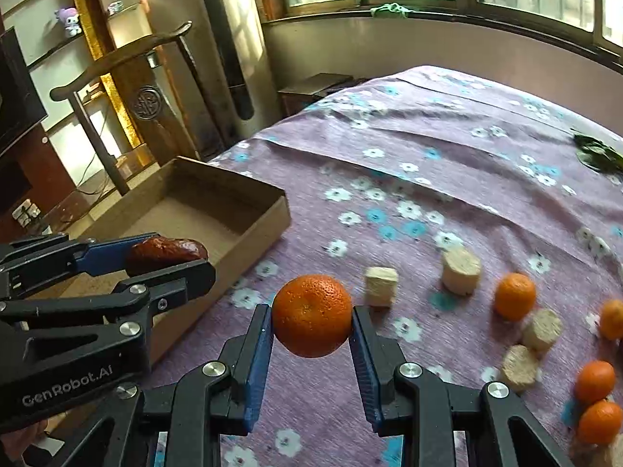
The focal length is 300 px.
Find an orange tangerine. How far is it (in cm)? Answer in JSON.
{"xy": [312, 322], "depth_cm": 10.9}
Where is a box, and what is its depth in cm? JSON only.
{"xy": [216, 212], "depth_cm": 32.8}
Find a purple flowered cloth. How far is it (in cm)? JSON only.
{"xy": [409, 173], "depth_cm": 32.5}
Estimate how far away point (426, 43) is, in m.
1.067
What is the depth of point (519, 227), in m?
0.229
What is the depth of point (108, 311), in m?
0.087
